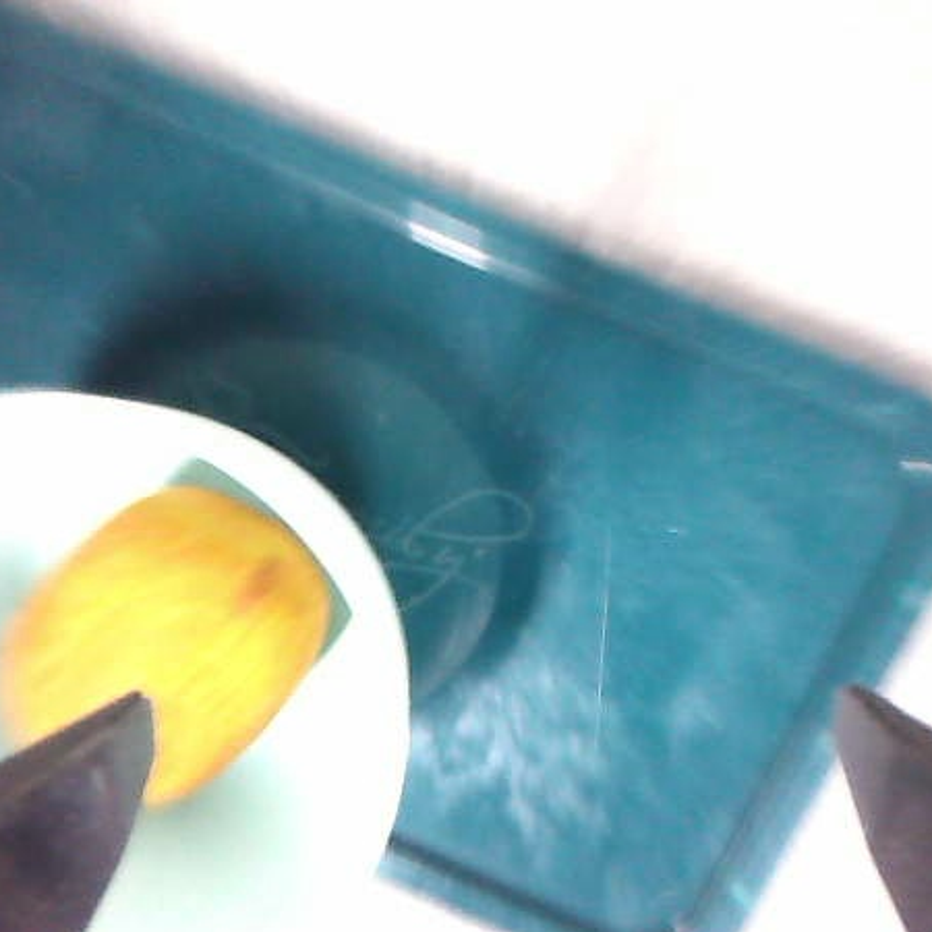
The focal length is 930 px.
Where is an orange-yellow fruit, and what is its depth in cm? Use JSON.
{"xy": [195, 601], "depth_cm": 17.7}
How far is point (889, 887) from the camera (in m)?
0.110
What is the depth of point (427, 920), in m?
0.246
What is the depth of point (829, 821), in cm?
22.7
